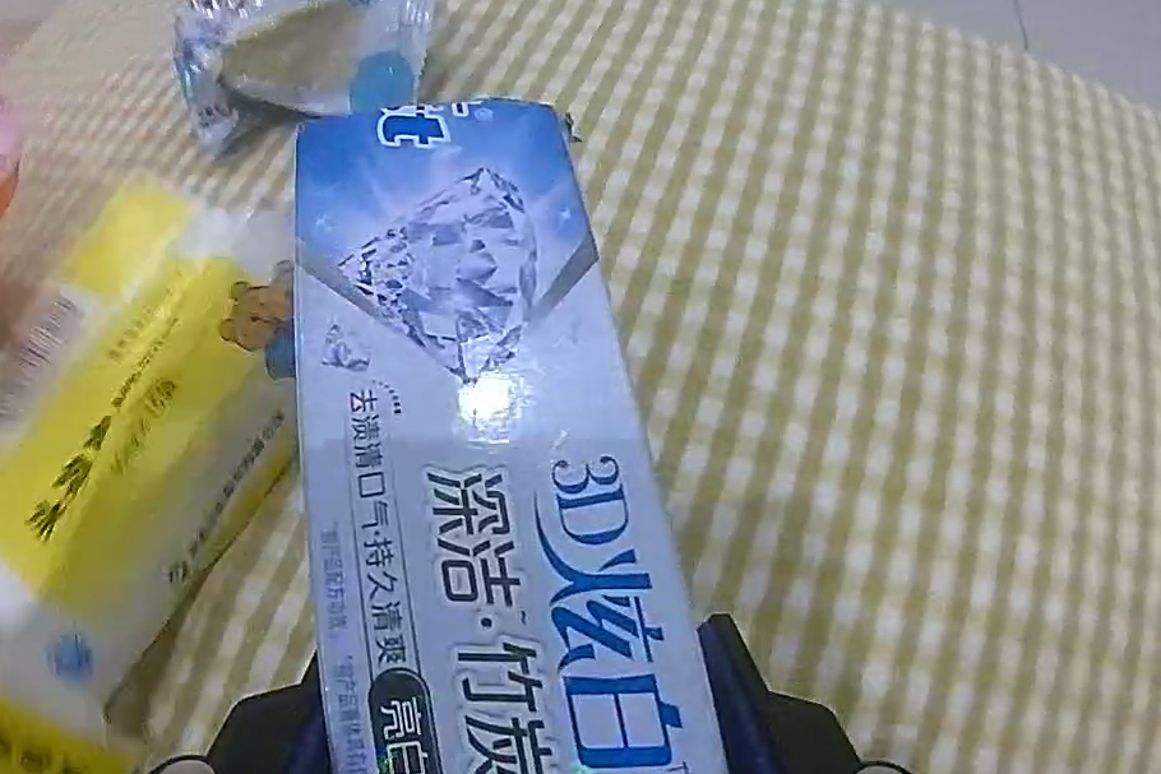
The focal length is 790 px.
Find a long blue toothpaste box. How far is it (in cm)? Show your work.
Pixel: (493, 499)
Endpoints: (316, 612), (674, 544)
Size in the image = sqrt((674 - 316)^2 + (612 - 544)^2) = 364 px
Physical size: about 4.4 cm
Depth = focal length * physical size / size in the image = 790 * 4.4 / 364 = 9.5 cm
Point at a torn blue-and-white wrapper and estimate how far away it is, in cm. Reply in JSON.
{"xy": [314, 40], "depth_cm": 21.3}
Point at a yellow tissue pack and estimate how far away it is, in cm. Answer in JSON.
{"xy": [84, 460], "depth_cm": 14.8}
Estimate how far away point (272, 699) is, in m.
0.092
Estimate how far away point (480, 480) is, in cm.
9.6
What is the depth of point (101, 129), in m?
0.248
